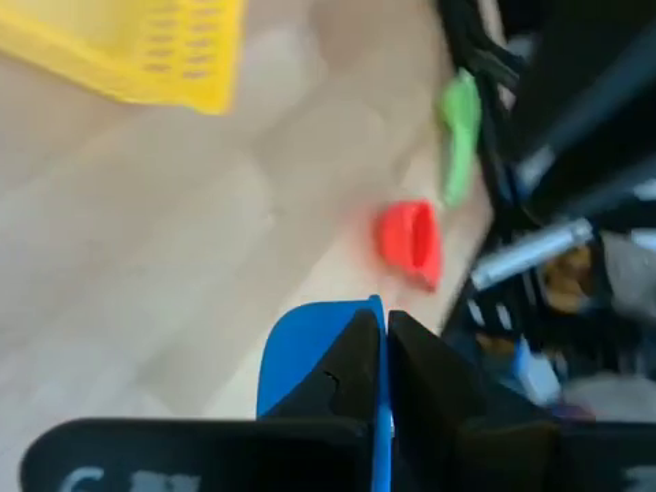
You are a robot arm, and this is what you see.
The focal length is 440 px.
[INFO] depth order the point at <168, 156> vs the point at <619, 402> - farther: The point at <619, 402>
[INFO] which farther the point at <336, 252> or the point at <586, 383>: The point at <586, 383>
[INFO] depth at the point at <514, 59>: 0.459 meters
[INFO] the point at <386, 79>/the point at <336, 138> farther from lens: The point at <386, 79>
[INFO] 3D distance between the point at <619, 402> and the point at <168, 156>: 1.257 meters
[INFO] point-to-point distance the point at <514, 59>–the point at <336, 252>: 0.304 meters
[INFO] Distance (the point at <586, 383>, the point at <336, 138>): 1.122 meters
